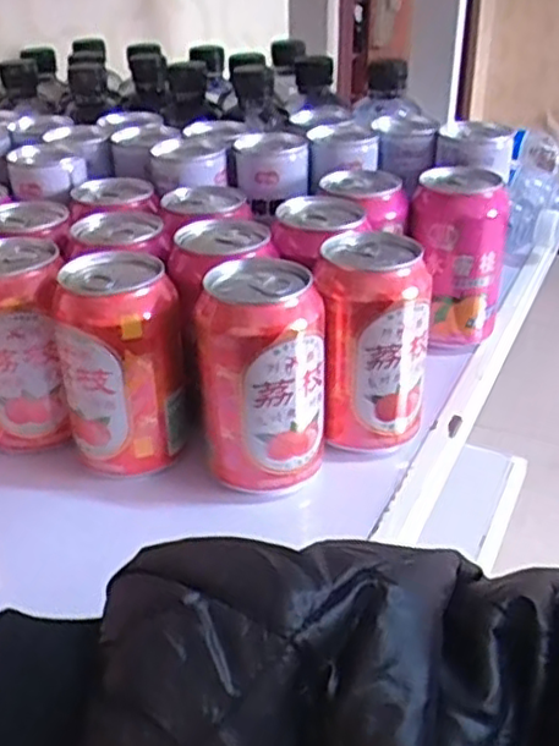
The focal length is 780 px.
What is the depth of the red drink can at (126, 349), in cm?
42.7
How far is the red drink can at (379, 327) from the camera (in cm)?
44.0
